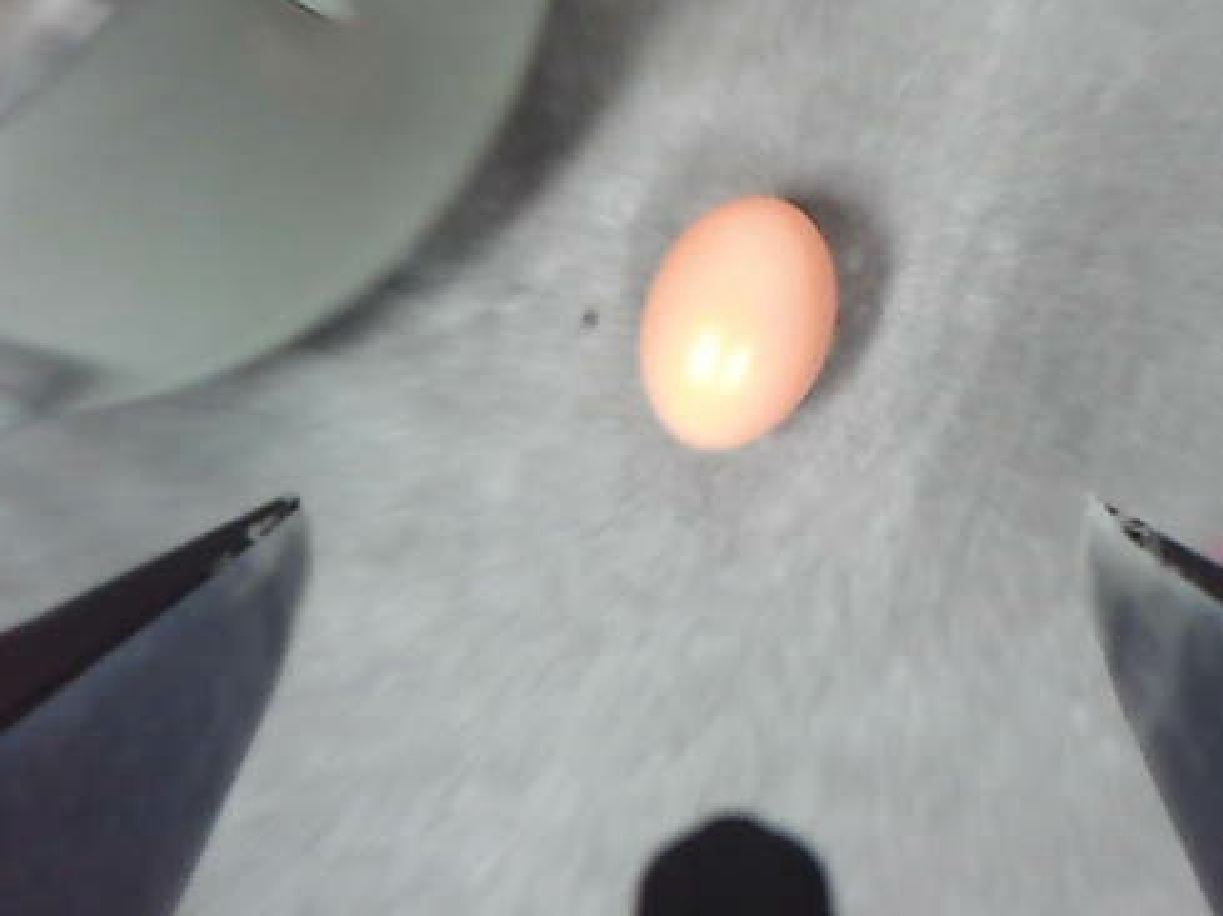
Give me the width of the reddish-brown egg at 739,324, please. Report lengths in cm.
4.4
Could you estimate how far the reddish-brown egg at 739,324 is from the camera? Report lengths in cm.
24.2
I need the actual distance from the reddish-brown egg at 739,324 to the pale green pot at 228,141, not the on-screen one. Report lengths in cm.
10.6
